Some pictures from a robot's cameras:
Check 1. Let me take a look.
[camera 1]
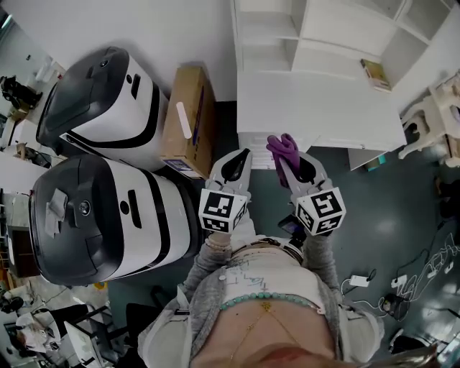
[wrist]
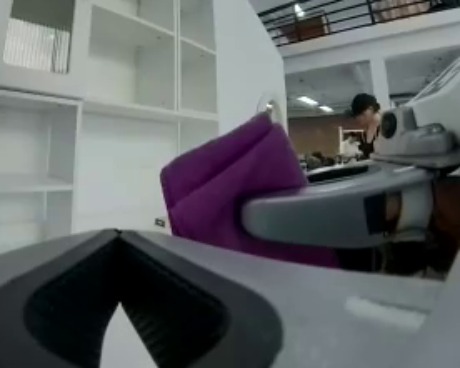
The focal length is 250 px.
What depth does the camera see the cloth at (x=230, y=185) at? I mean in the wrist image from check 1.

Around 0.15 m.

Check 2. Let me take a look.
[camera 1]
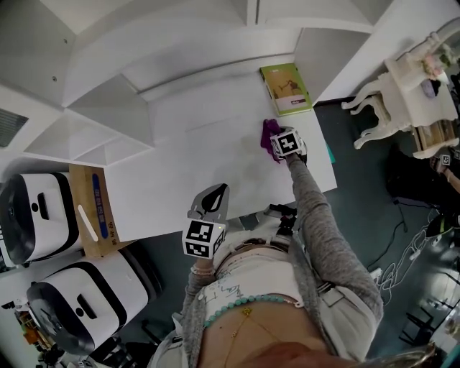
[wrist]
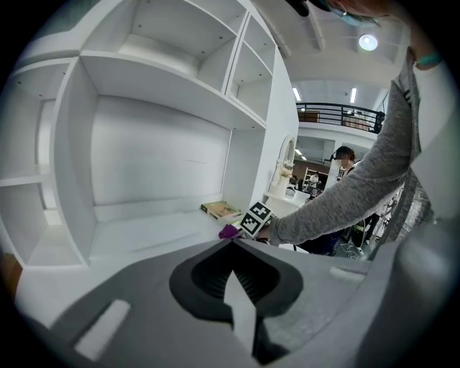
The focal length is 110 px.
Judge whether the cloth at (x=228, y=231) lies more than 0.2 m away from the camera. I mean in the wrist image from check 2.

Yes.

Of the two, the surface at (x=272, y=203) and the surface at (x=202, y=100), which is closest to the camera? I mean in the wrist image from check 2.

The surface at (x=202, y=100).

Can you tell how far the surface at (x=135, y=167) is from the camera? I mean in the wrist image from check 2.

Around 0.36 m.

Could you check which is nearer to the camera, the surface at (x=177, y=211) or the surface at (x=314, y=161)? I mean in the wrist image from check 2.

The surface at (x=177, y=211).

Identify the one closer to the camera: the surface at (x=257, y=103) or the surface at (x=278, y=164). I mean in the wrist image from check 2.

The surface at (x=257, y=103).

